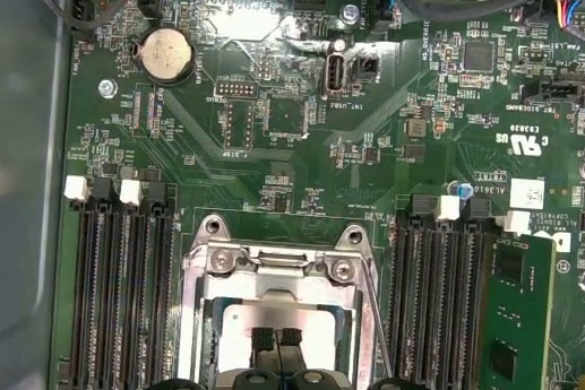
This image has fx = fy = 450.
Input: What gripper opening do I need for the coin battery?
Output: 2.1 cm
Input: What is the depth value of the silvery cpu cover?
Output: 17.1 cm
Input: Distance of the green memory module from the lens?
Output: 15.2 cm
